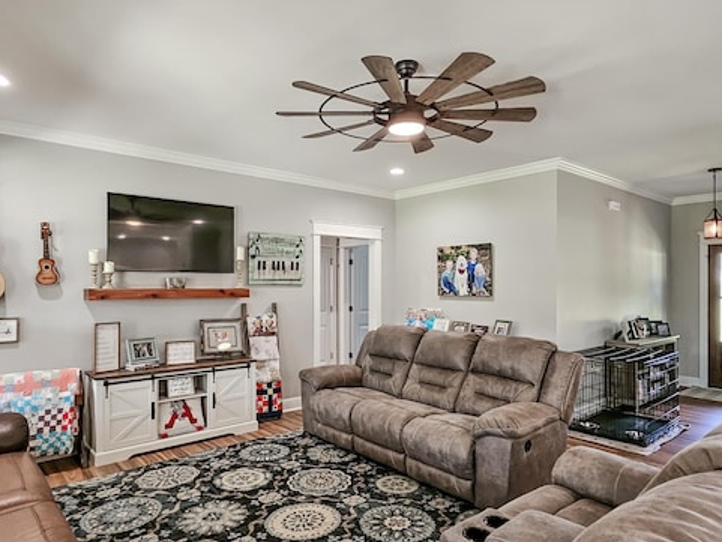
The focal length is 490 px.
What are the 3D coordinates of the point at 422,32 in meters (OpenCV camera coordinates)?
(0.30, -1.18, 2.46)

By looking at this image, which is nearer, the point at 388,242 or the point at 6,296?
the point at 6,296

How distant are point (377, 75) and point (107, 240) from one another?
307 centimetres

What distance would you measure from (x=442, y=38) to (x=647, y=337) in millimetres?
5053

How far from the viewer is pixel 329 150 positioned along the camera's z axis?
457 cm

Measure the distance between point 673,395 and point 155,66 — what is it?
598cm

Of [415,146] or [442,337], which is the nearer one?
[415,146]

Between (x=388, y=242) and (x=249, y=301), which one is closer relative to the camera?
(x=249, y=301)

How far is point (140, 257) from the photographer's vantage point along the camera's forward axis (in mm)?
4372

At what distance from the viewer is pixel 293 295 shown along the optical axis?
553 cm

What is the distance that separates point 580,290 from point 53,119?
5121 mm

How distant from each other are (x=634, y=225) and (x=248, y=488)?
562cm

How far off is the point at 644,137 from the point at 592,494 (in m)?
3.35

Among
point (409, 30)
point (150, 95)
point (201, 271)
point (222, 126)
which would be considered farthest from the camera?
point (201, 271)

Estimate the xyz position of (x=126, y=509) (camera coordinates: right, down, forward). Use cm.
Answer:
(-147, 150, 296)

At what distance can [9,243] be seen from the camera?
3.74 metres

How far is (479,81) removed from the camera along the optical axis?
307cm

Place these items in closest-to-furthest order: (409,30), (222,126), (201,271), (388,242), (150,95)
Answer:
(409,30), (150,95), (222,126), (201,271), (388,242)

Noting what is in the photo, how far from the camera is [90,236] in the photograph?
4.13 metres

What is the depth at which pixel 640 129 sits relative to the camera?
408 centimetres

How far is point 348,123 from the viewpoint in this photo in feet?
12.6

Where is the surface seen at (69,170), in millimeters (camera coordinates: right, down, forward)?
(-2472, -850, 4046)

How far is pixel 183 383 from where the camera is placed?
14.0 ft
